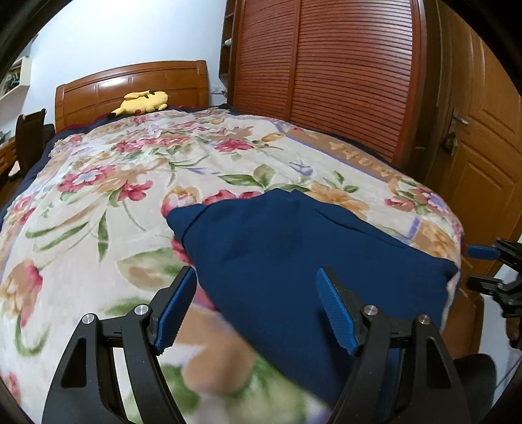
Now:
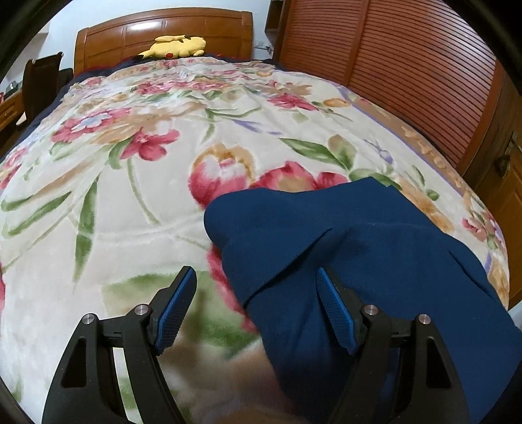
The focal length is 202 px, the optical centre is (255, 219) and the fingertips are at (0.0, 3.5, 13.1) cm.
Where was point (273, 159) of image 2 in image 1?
[211, 190]
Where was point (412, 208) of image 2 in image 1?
[308, 200]
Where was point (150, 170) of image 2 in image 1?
[137, 205]
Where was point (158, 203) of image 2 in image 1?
[144, 221]
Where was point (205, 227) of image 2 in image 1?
[169, 226]
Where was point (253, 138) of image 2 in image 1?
[200, 179]
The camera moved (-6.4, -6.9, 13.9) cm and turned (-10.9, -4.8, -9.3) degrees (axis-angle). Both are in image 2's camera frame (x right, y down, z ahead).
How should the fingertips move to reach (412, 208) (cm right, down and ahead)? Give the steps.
In image 1: (308, 200)
Lens distortion: too large to triangulate
Depth ≈ 20.2 cm
Right of the camera ≈ 20.3 cm
Down from the camera ≈ -1.3 cm
Offset = (right, down, depth) − fingertips = (20.3, -1.3, 20.2) − (0.0, 3.5, 13.1) = (20.3, -4.8, 7.1) cm
Between the fingers? no
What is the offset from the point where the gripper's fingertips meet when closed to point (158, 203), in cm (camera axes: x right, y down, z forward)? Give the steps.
In image 1: (144, 221)
Lens distortion: noticeable, but triangulation still works here
With the camera's turn undone = (144, 221) rotated by (10.9, 4.8, 9.3) degrees = (167, 167)
Shift in y = 167 − 203 = -36 px
Pixels from centre = 167 − 219 = -52 px
Depth = (focal length × move down − pixels from centre × move ahead) / shift = (202 × (-6.9) − (-52) × 13.9) / (-36) = (-1393.8 − (-722.8)) / (-36) = -671 / (-36) = 18.6 cm
Right of the camera ≈ -9.9 cm
Down from the camera ≈ -1.6 cm
Offset = (right, down, depth) − fingertips = (-9.9, -1.6, 18.6) − (0.0, 3.5, 13.1) = (-9.9, -5.1, 5.5) cm
Between the fingers? no
